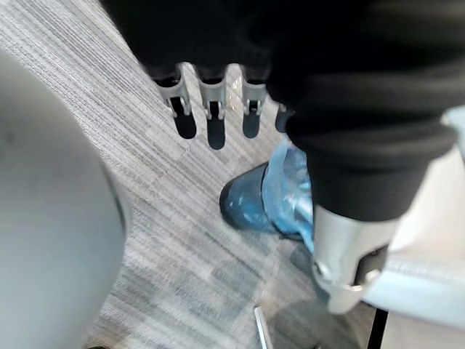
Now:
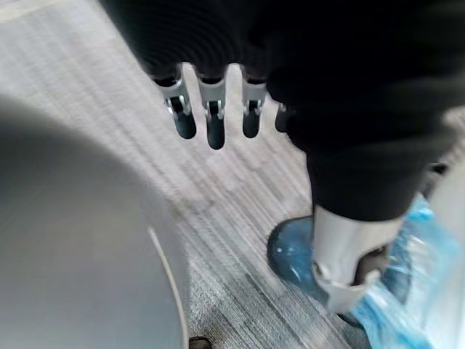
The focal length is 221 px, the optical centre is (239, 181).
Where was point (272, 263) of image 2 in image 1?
[227, 217]
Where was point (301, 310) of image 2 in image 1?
[255, 250]
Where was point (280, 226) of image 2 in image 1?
[229, 185]
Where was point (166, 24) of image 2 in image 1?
on the gripper
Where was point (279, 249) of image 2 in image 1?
[230, 203]
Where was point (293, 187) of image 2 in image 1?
[234, 149]
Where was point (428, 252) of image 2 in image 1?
hidden
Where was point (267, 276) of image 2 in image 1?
[223, 231]
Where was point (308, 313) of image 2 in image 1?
[262, 252]
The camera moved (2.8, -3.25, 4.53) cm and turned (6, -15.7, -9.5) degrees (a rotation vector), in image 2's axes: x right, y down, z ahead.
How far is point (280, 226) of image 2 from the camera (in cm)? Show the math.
Match in image 1: (229, 185)
Lens distortion: small
Corrected for the turn = (229, 185) rotated by (-6, 15.7, 9.5) degrees = (288, 212)
Shift in y = 212 - 226 = -14 px
Pixels from centre = 212 - 181 = 31 px
Depth = (focal length * move down - pixels from centre * move ahead) / shift = (221 * (-3.25) - 31 * 4.53) / (-14) = (-718.25 - 140.43) / (-14) = -858.68 / (-14) = 61.3 cm
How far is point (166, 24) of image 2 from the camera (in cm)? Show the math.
Match in image 1: it moves with the camera, so can't triangulate
Depth: about 5.9 cm
